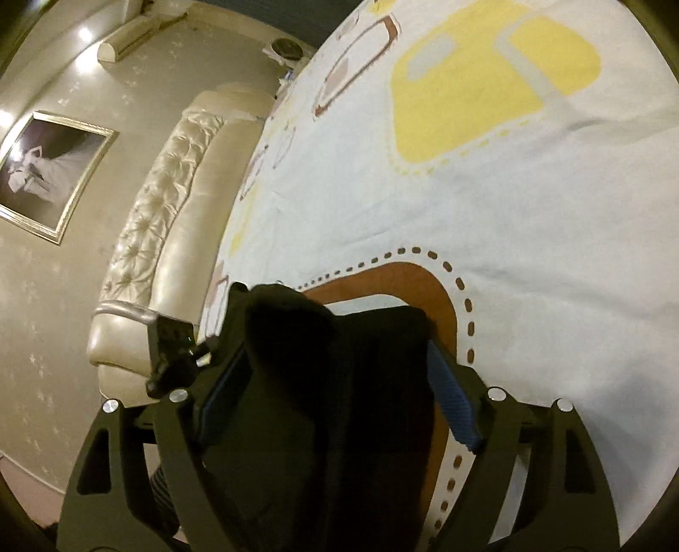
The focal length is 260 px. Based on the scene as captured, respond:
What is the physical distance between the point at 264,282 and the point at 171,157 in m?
1.304

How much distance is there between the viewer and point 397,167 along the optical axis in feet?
0.597

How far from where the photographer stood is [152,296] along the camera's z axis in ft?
2.987

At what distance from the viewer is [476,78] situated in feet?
0.419

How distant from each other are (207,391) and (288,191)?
0.387 meters

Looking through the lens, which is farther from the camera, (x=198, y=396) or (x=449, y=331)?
(x=449, y=331)

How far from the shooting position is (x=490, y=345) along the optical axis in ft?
0.308

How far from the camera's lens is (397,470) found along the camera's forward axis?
9.6 centimetres

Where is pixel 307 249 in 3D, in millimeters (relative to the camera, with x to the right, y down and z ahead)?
(-34, -28, 275)

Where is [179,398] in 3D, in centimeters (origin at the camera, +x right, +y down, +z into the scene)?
(-5.2, 4.0, 6.6)

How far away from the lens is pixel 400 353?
4.78 inches

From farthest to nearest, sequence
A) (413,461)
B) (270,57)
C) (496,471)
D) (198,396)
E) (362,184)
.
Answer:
(270,57) → (362,184) → (413,461) → (198,396) → (496,471)

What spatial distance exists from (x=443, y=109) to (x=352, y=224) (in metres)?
0.119

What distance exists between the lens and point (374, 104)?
24.6 cm

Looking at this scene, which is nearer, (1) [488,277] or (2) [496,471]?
(2) [496,471]

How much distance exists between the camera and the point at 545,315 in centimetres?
7.6

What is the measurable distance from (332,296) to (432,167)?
0.121 meters

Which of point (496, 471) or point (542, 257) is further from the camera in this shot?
point (542, 257)

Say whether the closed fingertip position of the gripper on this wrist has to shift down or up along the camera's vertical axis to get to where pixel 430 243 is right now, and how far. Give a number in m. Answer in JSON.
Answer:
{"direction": "up", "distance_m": 0.054}

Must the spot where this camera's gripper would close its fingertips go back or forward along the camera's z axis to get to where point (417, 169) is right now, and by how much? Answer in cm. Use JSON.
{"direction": "forward", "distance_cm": 3.3}

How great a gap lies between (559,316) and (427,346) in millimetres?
62

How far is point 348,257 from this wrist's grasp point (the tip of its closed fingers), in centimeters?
9.0

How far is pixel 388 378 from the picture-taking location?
0.390 feet

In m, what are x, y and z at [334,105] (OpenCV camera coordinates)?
(-0.010, -0.283, 0.371)

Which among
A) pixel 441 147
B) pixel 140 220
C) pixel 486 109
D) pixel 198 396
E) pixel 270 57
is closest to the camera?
pixel 198 396

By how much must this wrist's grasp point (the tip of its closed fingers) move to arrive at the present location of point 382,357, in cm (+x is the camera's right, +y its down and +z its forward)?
(2.0, 0.4, -0.5)

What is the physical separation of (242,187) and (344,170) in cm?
101.1
